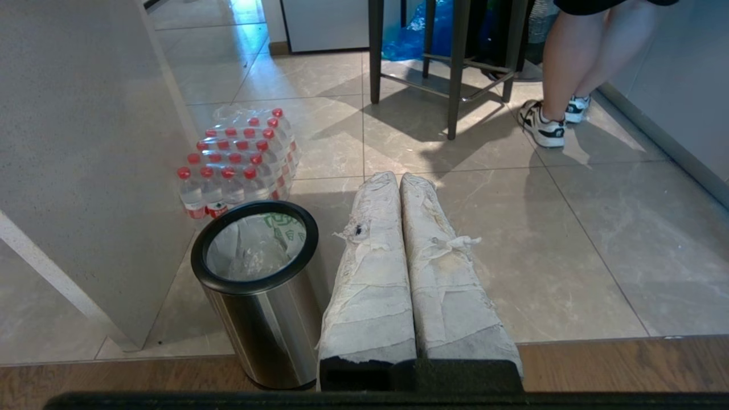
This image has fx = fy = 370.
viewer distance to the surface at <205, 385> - 770 mm
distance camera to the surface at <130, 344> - 807 mm
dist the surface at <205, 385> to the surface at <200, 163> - 560 mm
